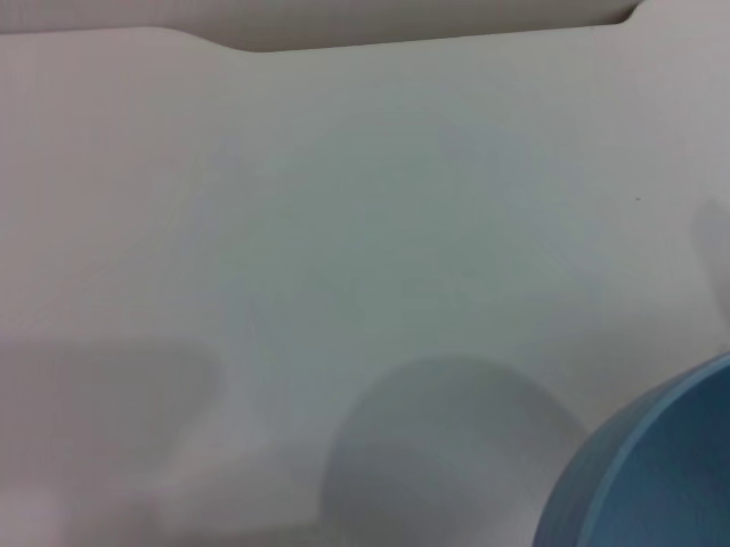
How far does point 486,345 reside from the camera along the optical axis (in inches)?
12.99

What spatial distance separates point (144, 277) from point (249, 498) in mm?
112

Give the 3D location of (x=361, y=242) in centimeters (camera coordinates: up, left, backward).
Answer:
(1.7, -0.2, -33.8)

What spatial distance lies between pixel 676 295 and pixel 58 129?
336mm

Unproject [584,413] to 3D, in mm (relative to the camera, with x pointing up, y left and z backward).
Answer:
(-64, -106, -328)

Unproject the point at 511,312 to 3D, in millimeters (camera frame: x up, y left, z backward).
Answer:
(-18, -76, -344)

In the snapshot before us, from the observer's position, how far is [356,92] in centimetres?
38.8

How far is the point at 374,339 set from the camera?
31.5 centimetres

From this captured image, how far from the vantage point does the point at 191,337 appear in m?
0.309

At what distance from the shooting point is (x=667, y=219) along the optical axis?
0.415 meters

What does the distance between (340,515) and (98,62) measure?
10.23 inches

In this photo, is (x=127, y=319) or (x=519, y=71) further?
(x=519, y=71)

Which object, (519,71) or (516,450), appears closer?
(516,450)

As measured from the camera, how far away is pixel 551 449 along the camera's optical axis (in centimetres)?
31.4

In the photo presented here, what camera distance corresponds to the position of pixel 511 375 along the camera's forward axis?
1.069 feet

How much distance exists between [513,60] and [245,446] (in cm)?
30.1

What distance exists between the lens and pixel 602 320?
0.360m

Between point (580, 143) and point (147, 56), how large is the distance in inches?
10.06

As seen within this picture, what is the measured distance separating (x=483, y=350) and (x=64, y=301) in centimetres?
18.9

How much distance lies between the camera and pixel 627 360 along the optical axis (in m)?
0.352
